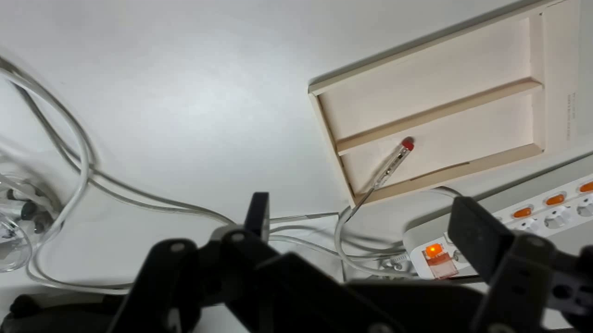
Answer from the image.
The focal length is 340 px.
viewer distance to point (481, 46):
381 mm
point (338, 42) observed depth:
381 mm
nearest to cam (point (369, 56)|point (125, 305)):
point (125, 305)
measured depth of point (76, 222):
508 mm
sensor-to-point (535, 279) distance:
90 mm
